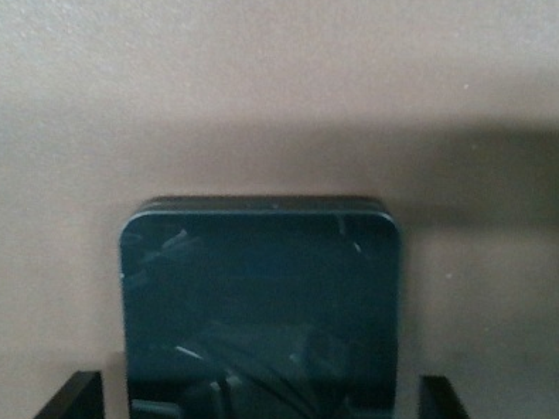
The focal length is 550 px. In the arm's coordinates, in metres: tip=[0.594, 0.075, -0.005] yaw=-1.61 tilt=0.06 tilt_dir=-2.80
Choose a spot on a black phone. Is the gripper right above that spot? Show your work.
Black phone: pixel (258, 344)
Going straight down, the gripper lands at: (266, 389)
Offset right in the image: about -0.001 m
Offset up in the image: about 0.024 m
Image right, in the arm's axes = (cos(yaw), sin(yaw)) = (cos(-1.61), sin(-1.61)) = (-0.039, -0.999)
Image up, in the arm's axes = (-sin(yaw), cos(yaw)) = (0.999, -0.039)
Move = offset right * image right + offset up * image up = -0.001 * (-0.039, -0.999) + 0.024 * (0.999, -0.039) = (0.024, 0.000) m
Target = tip + move = (0.594, 0.075) + (0.024, 0.000) = (0.618, 0.075) m
Distance to move = sqrt(0.024^2 + 0.000^2) = 0.024 m
Lined up (within 0.02 m)? 0.024 >= 0.02, so no
